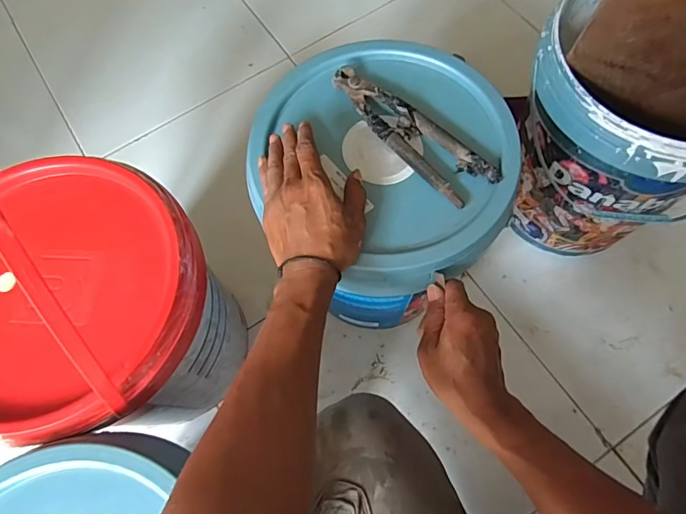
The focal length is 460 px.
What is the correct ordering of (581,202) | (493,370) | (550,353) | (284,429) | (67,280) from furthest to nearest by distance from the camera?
(550,353) → (581,202) → (67,280) → (493,370) → (284,429)

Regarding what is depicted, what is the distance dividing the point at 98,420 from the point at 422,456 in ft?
1.10

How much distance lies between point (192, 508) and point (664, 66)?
0.60 metres

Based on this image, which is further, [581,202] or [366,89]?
[581,202]

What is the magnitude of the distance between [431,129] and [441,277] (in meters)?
0.17

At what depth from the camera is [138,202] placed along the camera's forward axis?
0.51 m

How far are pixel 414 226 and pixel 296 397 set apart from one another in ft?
0.78

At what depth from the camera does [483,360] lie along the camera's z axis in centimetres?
42.4

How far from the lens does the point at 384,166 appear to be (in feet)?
1.71

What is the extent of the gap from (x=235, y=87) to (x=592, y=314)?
33.26 inches

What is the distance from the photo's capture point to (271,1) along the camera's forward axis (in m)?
1.14

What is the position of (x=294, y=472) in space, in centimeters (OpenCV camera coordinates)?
(-3.3, 14.5, 30.9)

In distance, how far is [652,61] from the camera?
0.49 m

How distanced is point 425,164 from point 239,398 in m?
0.31

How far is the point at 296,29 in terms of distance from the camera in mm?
1100

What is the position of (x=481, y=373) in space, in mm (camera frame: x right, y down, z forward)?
(126, 106, 420)

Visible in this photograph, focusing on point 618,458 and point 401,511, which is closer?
point 401,511

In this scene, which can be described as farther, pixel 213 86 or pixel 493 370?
pixel 213 86

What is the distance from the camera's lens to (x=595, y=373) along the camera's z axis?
769 mm

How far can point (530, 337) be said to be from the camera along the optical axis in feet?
2.63

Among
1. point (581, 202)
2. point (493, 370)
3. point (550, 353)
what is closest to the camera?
point (493, 370)

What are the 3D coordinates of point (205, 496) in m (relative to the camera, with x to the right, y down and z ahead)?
(-0.080, 0.139, 0.267)

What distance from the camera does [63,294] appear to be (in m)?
0.47
